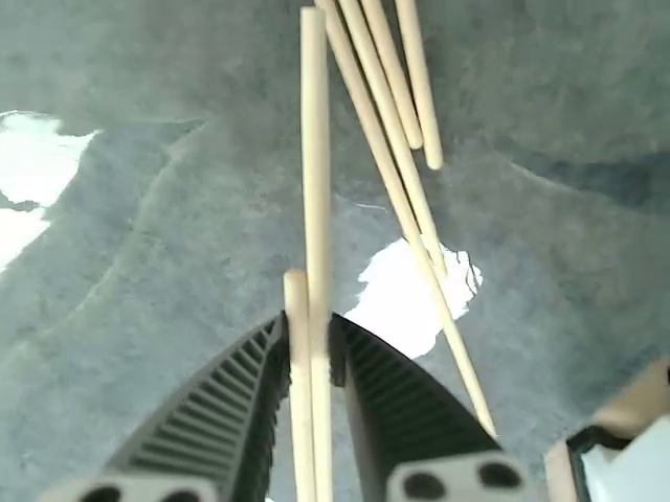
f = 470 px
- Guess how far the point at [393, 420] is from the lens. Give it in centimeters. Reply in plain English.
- Maybe 9.0 centimetres.
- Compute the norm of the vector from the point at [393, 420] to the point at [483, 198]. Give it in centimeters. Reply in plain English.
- Just about 11.2 centimetres.
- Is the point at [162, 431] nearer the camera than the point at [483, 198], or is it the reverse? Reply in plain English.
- Looks like the point at [162, 431].
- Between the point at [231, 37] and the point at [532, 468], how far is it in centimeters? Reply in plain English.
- ~22.6 centimetres
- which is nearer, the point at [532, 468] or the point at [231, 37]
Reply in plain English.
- The point at [231, 37], it seems.
